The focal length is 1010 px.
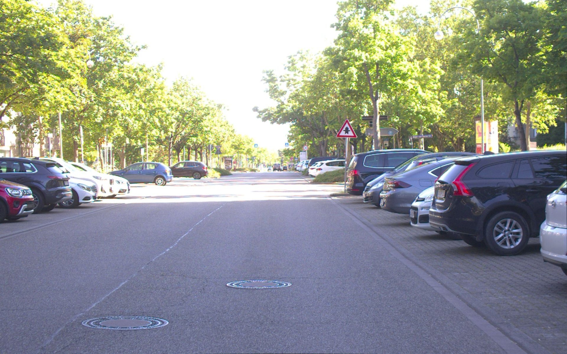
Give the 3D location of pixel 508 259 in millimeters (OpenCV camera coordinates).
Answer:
(3322, 1247, 14823)

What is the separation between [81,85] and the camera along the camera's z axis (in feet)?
172

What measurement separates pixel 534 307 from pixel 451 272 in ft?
10.8

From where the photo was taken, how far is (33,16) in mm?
36827

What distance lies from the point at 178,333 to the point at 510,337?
2892 mm

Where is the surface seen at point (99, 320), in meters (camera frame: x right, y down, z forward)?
(-1.72, 1.38, 9.57)

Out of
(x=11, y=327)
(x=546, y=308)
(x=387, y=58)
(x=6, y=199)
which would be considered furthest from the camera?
(x=387, y=58)

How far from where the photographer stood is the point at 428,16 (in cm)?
7905

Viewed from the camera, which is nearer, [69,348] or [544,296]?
[69,348]

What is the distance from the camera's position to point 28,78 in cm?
3780

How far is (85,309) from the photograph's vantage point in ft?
33.3

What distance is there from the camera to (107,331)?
353 inches

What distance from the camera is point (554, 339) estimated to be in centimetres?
848

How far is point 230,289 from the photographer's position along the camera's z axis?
38.8 ft

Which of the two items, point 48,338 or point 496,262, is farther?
point 496,262

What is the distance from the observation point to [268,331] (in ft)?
29.5

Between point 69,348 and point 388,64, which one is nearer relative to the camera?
point 69,348

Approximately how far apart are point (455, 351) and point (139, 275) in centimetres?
621

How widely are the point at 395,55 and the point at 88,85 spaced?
17.7 metres

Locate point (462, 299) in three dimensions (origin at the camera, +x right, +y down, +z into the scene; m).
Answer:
(1.99, 1.38, 11.10)

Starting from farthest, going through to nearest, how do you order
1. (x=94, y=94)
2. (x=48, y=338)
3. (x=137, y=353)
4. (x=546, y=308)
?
(x=94, y=94), (x=546, y=308), (x=48, y=338), (x=137, y=353)

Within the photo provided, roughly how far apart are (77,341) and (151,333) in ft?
2.21

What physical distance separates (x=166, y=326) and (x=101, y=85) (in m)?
51.4
